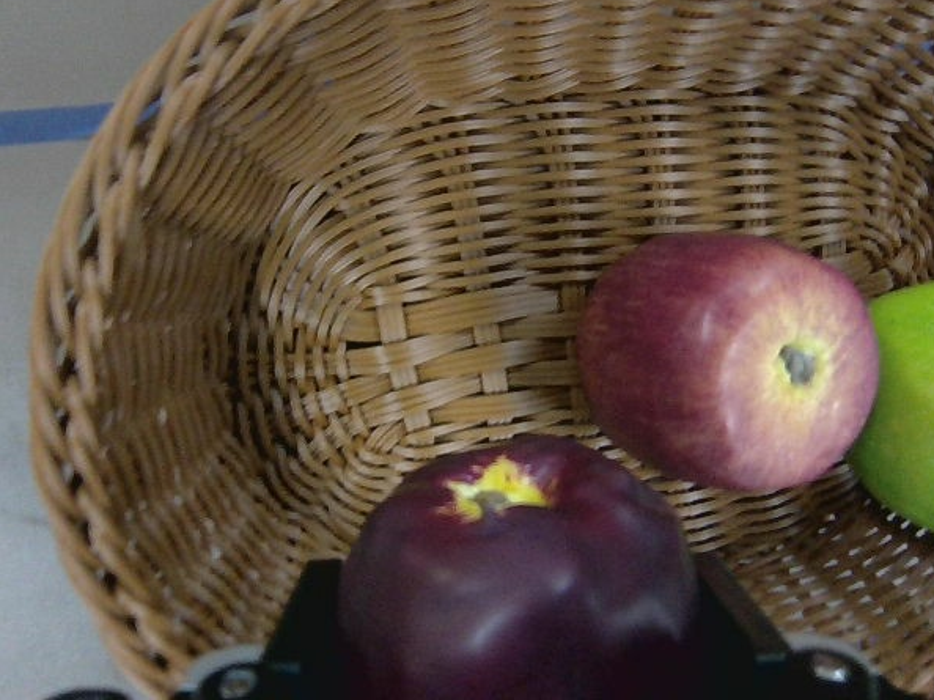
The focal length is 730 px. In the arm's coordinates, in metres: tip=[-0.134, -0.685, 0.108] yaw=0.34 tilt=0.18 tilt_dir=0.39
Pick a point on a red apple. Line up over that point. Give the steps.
Red apple: at (727, 357)
Where the gripper would land: (508, 585)
Offset right in the picture ≈ 0.062 m
Offset up in the picture ≈ 0.045 m
Picture right, in the arm's axes = (cos(yaw), sin(yaw)) = (cos(0.34), sin(0.34)) = (0.943, 0.333)
Picture up, in the arm's axes = (-sin(yaw), cos(yaw)) = (-0.333, 0.943)
Move = offset right × picture right + offset up × picture up = 0.062 × (0.943, 0.333) + 0.045 × (-0.333, 0.943) = (0.043, 0.063) m
Goal = tip + move = (-0.134, -0.685) + (0.043, 0.063) = (-0.091, -0.622) m
Distance to move = √(0.043² + 0.063²) = 0.076 m
Already lined up (within 0.02 m)? 0.076 ≥ 0.02, so no
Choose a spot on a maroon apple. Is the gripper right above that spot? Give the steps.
Maroon apple: at (514, 576)
Where the gripper would land: (508, 585)
Offset right in the picture ≈ -0.007 m
Offset up in the picture ≈ 0.017 m
Picture right, in the arm's axes = (cos(yaw), sin(yaw)) = (cos(0.34), sin(0.34)) = (0.943, 0.333)
Picture up, in the arm's axes = (-sin(yaw), cos(yaw)) = (-0.333, 0.943)
Move = offset right × picture right + offset up × picture up = -0.007 × (0.943, 0.333) + 0.017 × (-0.333, 0.943) = (-0.012, 0.014) m
Goal = tip + move = (-0.134, -0.685) + (-0.012, 0.014) = (-0.146, -0.671) m
Distance to move = √((-0.012)² + 0.014²) = 0.018 m
Lined up (within 0.02 m)? 0.018 < 0.02, so yes
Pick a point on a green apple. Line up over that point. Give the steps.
Green apple: at (915, 408)
Where the gripper would land: (508, 585)
Offset right in the picture ≈ 0.133 m
Offset up in the picture ≈ 0.024 m
Picture right, in the arm's axes = (cos(yaw), sin(yaw)) = (cos(0.34), sin(0.34)) = (0.943, 0.333)
Picture up, in the arm's axes = (-sin(yaw), cos(yaw)) = (-0.333, 0.943)
Move = offset right × picture right + offset up × picture up = 0.133 × (0.943, 0.333) + 0.024 × (-0.333, 0.943) = (0.117, 0.067) m
Goal = tip + move = (-0.134, -0.685) + (0.117, 0.067) = (-0.017, -0.618) m
Distance to move = √(0.117² + 0.067²) = 0.135 m
Already lined up (within 0.02 m)? 0.135 ≥ 0.02, so no
